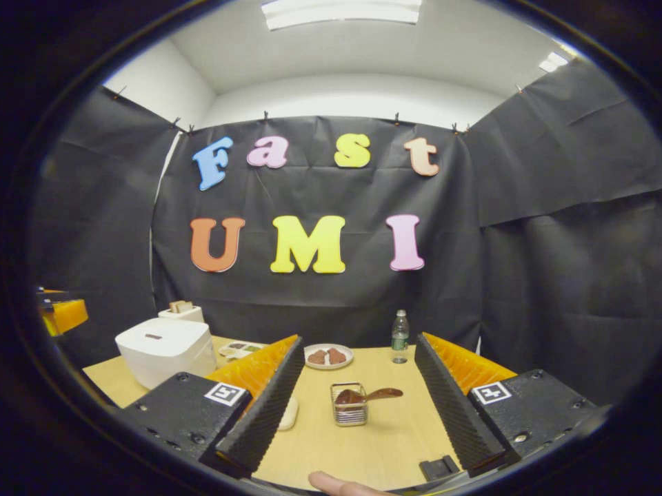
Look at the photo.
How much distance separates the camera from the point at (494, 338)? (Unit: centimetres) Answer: Close to 81.5 centimetres.
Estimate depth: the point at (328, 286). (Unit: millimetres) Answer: Around 1024 millimetres.
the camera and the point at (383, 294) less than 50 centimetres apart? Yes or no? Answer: No
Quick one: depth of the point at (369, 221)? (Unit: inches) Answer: Approximately 42.2 inches.
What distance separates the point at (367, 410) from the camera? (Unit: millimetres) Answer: Close to 363 millimetres.
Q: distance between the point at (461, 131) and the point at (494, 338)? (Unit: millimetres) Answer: Just about 1493 millimetres.
